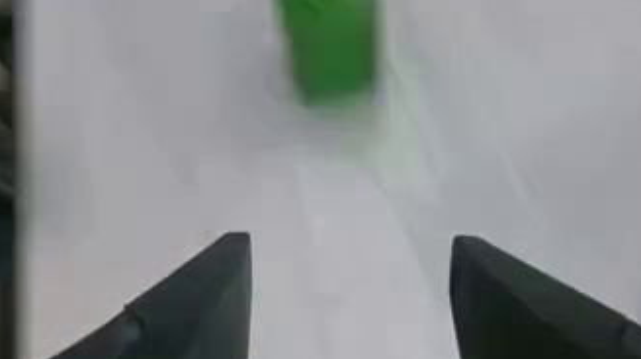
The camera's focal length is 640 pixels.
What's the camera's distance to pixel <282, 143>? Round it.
38 centimeters.
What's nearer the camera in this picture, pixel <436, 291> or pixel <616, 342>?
Pixel <616, 342>.
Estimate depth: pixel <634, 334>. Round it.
7 centimeters.
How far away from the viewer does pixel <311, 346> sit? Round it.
32 centimeters.
